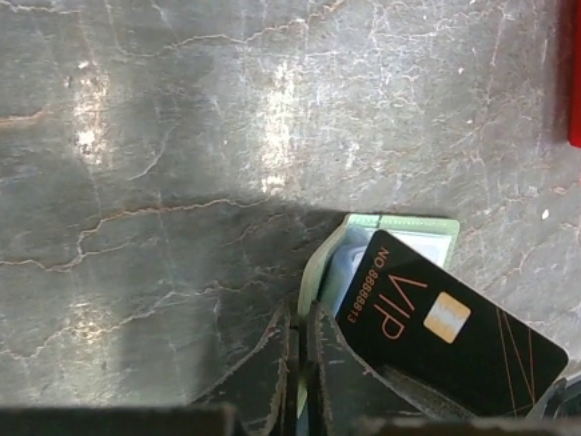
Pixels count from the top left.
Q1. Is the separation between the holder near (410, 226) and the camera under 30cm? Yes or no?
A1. Yes

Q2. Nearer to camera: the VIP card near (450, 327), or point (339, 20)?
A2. The VIP card near (450, 327)

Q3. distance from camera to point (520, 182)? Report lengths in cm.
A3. Approx. 28.6cm

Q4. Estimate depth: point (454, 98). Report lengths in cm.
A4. Approx. 23.0cm

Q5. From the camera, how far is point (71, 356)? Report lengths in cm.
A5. Approx. 16.1cm

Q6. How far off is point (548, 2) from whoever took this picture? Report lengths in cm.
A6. Approx. 24.9cm

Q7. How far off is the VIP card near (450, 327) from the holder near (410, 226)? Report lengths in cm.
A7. Approx. 11.6cm

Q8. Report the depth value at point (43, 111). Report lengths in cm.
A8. Approx. 13.6cm

